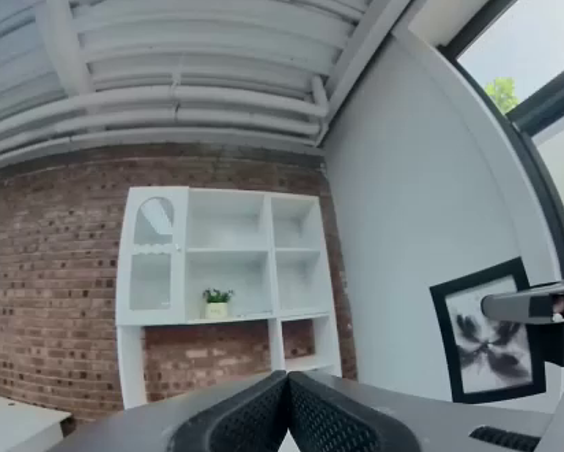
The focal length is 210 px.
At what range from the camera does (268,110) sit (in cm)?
147.6

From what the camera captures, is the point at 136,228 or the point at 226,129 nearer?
the point at 136,228

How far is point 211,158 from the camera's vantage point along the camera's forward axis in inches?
59.03

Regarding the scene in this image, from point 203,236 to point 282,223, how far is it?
50.5 centimetres

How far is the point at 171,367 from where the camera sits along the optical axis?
2.848 ft

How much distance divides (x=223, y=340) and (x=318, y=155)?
163.1 centimetres

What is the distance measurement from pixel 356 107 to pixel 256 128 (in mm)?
725

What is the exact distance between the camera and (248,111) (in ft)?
4.562

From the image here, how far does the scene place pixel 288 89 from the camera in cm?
160.9

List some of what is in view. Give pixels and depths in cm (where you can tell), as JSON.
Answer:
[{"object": "shelf", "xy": [262, 280]}, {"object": "small plant", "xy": [216, 300], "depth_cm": 96.0}]

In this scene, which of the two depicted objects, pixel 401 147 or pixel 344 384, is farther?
pixel 401 147

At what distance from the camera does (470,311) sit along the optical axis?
0.176 metres

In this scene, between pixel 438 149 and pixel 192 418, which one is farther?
pixel 438 149

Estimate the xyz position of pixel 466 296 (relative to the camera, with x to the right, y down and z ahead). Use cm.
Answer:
(21.6, 7.2, 18.5)

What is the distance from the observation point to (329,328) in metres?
0.941

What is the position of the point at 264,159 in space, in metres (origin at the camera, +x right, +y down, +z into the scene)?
(-0.131, -0.522, 1.629)

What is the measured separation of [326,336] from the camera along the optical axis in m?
0.950

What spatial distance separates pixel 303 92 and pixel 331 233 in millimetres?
1191
